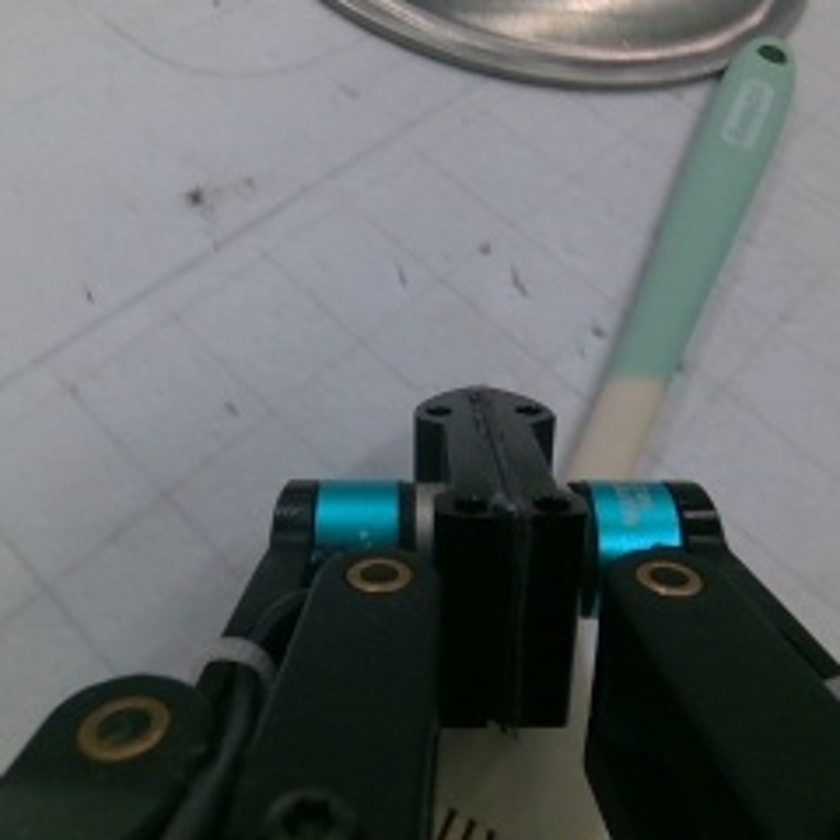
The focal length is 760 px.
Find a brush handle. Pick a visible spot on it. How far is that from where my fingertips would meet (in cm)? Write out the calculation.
Where the fingertips would meet: pixel (467, 470), depth ≈ 11.4 cm
Brush handle: pixel (740, 127), depth ≈ 16.1 cm
Ahead = object depth - fingertip depth = 16.1 - 11.4 = 4.7 cm
Right of the fingertips ≈ 6.2 cm
Down from the fingertips ≈ -7.0 cm
Total distance = √(ahead² + right² + down²) = √(4.7² + 6.2² + (-7.0)²) = 10.5 cm
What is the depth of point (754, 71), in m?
0.170
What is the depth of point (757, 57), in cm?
17.3
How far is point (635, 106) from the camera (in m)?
0.164
